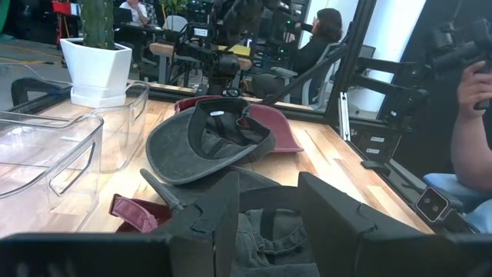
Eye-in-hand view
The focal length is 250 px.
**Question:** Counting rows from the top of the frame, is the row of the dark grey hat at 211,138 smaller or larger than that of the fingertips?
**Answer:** Smaller.

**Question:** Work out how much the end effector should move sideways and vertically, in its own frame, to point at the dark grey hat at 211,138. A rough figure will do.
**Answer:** Left 3 inches / down 4 inches.

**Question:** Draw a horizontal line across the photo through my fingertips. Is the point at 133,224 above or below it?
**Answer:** Below.

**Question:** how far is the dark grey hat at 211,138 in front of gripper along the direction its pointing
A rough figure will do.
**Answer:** Approx. 14 inches.

